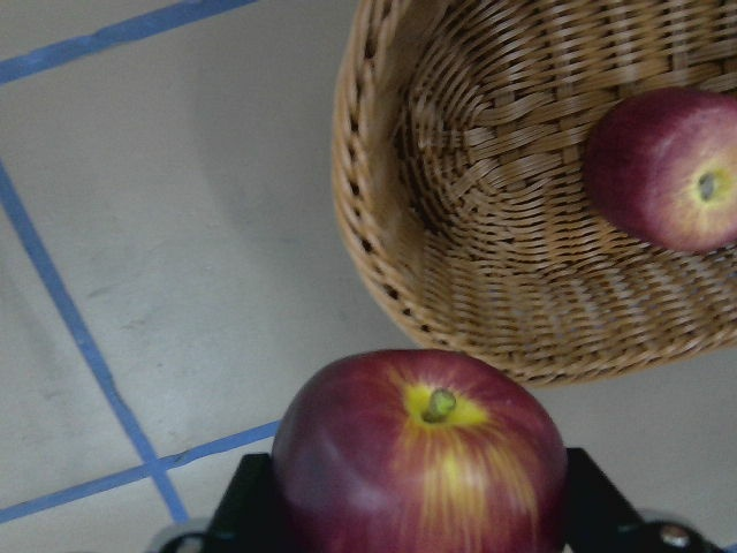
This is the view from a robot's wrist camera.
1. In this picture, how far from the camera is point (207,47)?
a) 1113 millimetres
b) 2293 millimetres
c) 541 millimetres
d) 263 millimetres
d)
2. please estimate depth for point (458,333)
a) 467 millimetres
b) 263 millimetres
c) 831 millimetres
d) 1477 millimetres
b)
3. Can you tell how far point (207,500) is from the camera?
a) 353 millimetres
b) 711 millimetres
a)
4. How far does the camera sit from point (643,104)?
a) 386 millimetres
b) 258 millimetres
b)
